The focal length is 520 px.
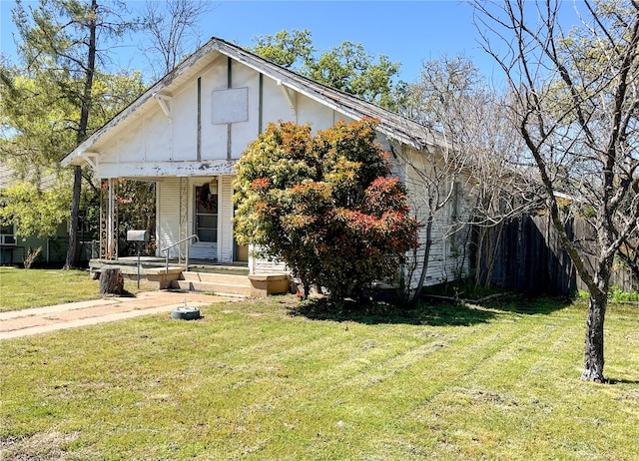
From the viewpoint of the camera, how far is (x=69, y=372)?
5504 mm

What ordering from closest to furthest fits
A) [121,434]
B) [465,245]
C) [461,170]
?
[121,434], [461,170], [465,245]

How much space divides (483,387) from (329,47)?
29.7m

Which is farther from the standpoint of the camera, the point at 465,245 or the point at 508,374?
the point at 465,245

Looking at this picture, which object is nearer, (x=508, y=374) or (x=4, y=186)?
(x=508, y=374)

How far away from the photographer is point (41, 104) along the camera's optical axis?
17.2 meters

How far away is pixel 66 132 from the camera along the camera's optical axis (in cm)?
1833

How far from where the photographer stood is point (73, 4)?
17344 millimetres

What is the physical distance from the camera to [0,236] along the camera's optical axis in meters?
20.8

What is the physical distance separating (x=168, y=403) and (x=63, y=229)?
19.6 meters

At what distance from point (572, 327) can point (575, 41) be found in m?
4.96

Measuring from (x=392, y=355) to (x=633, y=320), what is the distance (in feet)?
18.8

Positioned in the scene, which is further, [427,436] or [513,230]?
[513,230]

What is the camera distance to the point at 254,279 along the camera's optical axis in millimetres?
11383

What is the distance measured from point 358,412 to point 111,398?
223cm

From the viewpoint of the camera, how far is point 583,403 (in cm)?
477

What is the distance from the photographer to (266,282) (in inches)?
442

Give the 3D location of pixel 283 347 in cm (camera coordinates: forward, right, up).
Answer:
(678, -47, -151)

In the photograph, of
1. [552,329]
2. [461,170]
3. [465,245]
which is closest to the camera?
[552,329]

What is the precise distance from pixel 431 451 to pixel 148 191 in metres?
17.0

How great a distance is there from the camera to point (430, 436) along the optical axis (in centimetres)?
399

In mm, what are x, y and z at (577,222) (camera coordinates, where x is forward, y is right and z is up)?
(12328, 6062, 199)

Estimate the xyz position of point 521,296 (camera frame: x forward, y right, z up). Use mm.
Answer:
(12469, 4803, -1577)
